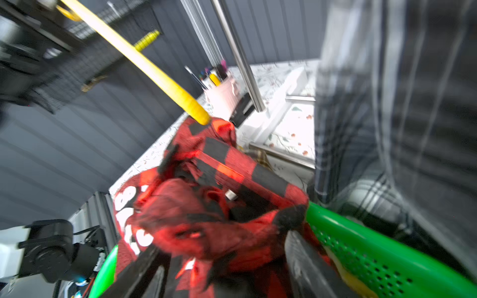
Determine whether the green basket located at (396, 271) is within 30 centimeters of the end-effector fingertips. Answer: Yes
